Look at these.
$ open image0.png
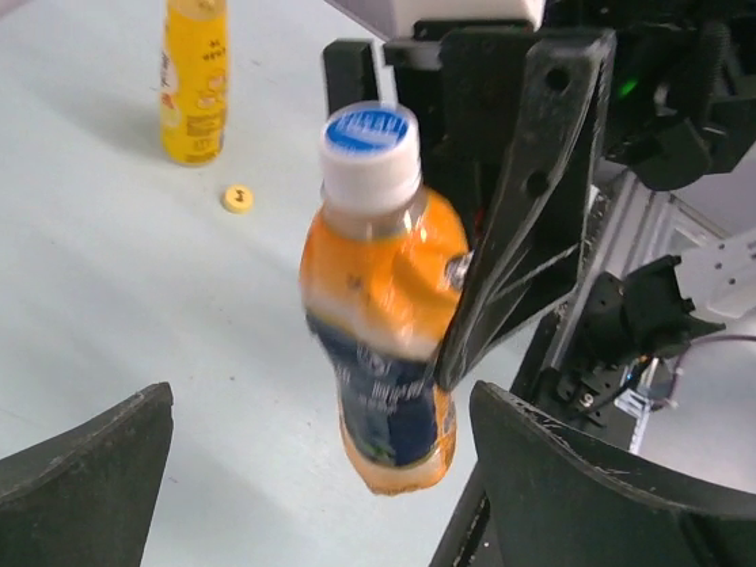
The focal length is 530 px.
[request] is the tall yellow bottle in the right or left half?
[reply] Left.
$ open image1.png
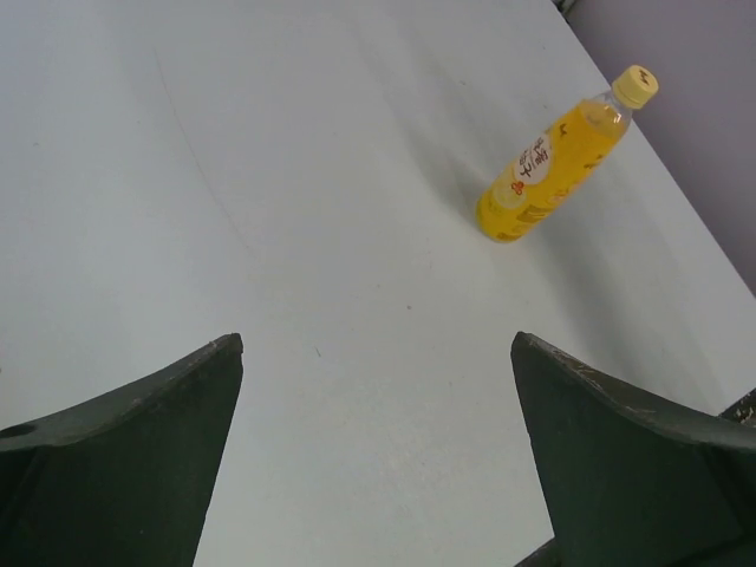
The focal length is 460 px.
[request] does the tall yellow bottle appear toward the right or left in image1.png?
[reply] Right.
